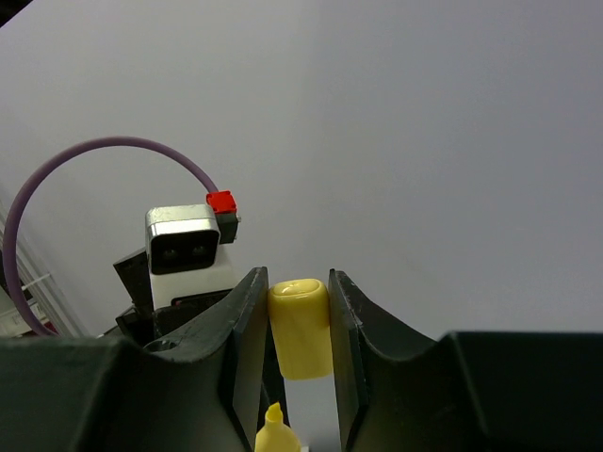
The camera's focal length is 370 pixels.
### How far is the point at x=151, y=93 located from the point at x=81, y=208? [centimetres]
23.4

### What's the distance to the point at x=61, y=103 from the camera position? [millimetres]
586

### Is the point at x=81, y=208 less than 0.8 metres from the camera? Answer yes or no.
Yes.

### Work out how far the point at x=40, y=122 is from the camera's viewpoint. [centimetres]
60.0

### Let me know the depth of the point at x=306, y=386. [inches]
26.9

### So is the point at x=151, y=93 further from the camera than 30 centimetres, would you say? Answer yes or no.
Yes.

